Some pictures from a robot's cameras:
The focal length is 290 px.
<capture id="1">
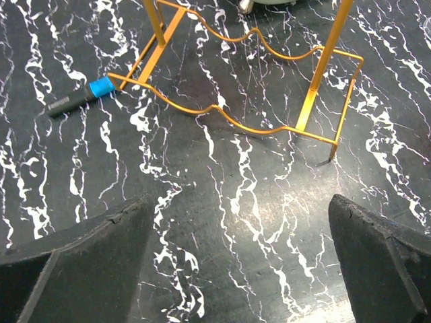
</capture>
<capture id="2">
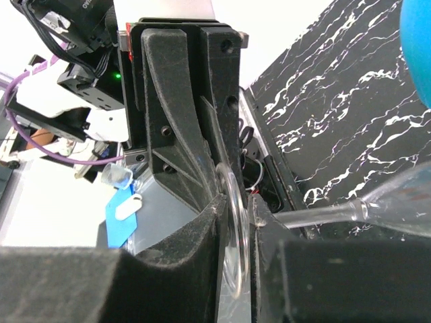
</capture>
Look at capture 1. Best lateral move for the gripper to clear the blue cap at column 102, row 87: right.
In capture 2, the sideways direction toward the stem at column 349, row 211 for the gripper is right.
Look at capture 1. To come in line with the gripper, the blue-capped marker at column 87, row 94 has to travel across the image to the right.
